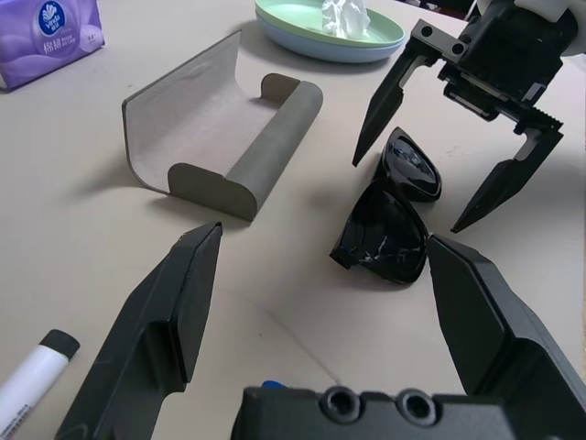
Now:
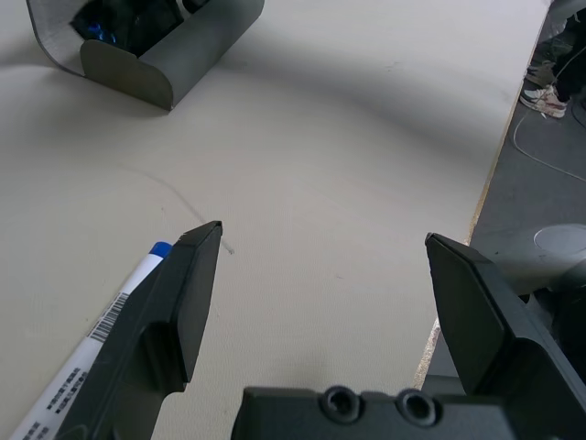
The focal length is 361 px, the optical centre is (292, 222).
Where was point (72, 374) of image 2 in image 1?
out of view
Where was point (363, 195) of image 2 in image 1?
hidden
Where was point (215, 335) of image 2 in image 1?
out of view
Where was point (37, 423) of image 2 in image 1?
out of view
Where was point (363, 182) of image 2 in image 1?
hidden
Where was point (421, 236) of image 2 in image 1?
hidden
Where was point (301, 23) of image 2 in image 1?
[357, 116]
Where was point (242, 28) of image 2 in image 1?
[306, 129]
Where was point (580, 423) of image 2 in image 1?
on the gripper
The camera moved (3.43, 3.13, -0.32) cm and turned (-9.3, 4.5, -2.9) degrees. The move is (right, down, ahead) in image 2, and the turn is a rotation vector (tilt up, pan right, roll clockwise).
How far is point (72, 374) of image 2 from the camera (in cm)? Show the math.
Match in image 1: out of view, so can't triangulate
Depth ≈ 13.1 cm
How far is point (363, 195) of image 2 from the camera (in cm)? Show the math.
Match in image 1: hidden, so can't triangulate
Depth ≈ 22.0 cm
